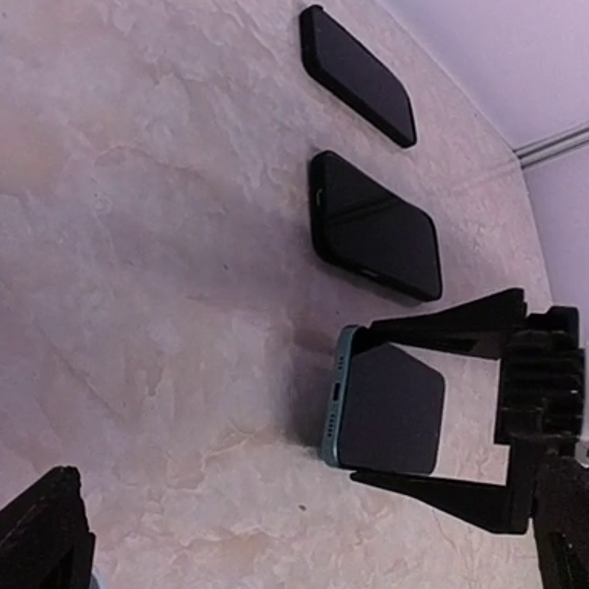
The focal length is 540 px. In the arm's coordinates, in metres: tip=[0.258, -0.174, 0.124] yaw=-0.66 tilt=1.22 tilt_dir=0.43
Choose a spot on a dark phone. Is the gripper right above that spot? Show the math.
Dark phone: at (386, 394)
Spot straight below the gripper: (48, 491)
Gap right in the picture ≈ 0.167 m
Gap up in the picture ≈ 0.062 m
Picture right, in the arm's axes = (cos(yaw), sin(yaw)) = (cos(-0.66), sin(-0.66)) = (0.790, -0.613)
Picture up, in the arm's axes = (-sin(yaw), cos(yaw)) = (0.613, 0.790)
Move = gap right × picture right + gap up × picture up = 0.167 × (0.790, -0.613) + 0.062 × (0.613, 0.790) = (0.170, -0.053) m
Target = tip + move = (0.258, -0.174) + (0.170, -0.053) = (0.428, -0.227) m
Length of the move = √(0.170² + (-0.053)²) = 0.178 m
Lined up (within 0.02 m)? 0.178 ≥ 0.02, so no
